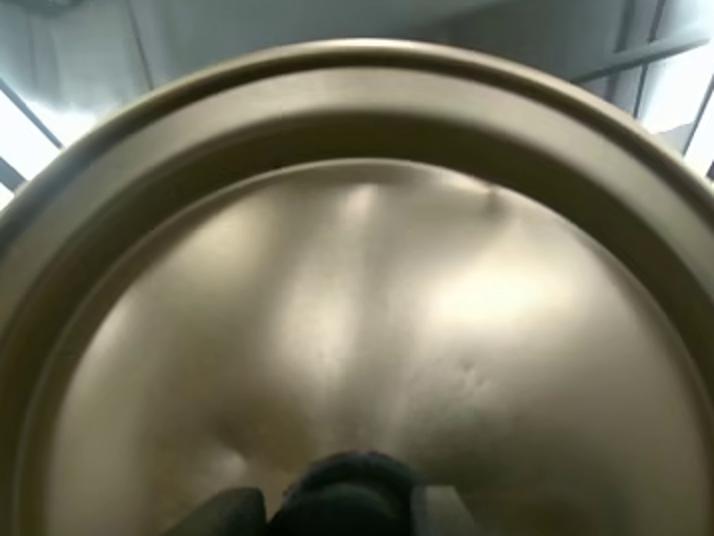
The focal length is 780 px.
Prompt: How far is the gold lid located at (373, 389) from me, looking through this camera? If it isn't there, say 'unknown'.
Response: 149 millimeters.

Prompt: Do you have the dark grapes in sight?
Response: No.

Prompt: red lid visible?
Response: No.

